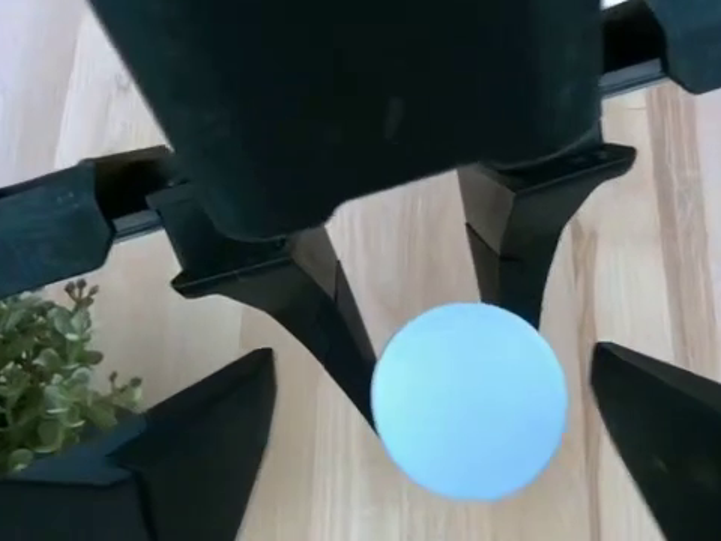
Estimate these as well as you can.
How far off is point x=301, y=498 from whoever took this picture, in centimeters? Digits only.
25.7
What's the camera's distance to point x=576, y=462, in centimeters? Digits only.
23.7
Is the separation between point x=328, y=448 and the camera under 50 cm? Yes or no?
Yes.
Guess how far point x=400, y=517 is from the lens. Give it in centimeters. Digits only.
24.6
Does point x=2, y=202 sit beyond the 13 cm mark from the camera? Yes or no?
No.
